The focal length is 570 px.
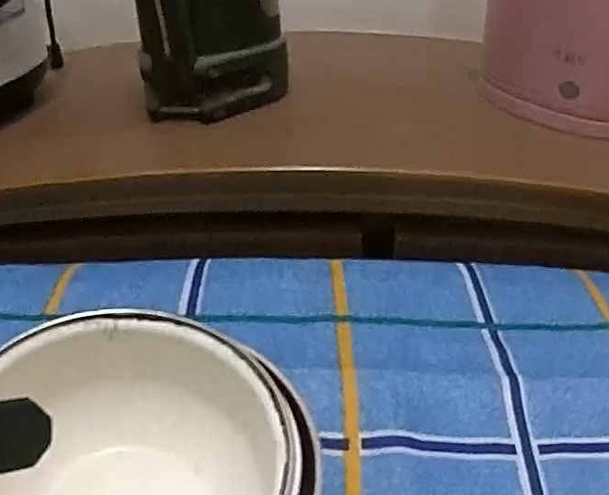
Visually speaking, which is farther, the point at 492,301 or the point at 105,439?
the point at 492,301

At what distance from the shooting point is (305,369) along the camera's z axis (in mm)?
262

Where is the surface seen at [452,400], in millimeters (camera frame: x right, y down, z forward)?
(70, 68, 251)

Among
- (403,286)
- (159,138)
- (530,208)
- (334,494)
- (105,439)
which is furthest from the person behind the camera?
(159,138)

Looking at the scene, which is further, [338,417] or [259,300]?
[259,300]

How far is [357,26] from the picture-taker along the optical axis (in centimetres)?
68.1

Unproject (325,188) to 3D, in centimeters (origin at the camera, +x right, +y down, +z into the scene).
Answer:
(1.3, -3.6, 34.7)

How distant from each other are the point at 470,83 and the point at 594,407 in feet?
1.148

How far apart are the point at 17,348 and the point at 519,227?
0.311 metres

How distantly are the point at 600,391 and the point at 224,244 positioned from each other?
24.2 cm

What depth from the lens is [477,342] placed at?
28.4 centimetres

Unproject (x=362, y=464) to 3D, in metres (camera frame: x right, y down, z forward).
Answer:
(0.026, 0.088, 0.221)

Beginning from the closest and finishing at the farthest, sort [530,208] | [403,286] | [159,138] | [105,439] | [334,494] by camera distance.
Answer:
[105,439], [334,494], [403,286], [530,208], [159,138]

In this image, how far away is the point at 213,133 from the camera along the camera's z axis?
39.0 cm

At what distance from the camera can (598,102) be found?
0.410 m

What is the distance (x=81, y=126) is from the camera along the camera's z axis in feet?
1.385

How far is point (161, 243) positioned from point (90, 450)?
0.680 feet

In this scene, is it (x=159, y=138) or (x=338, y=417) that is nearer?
(x=338, y=417)

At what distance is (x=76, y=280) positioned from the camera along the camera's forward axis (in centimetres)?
32.4

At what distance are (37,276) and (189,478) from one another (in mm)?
214

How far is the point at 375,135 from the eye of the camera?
388 mm

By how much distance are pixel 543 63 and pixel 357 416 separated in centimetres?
33.3

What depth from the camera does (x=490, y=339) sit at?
287mm
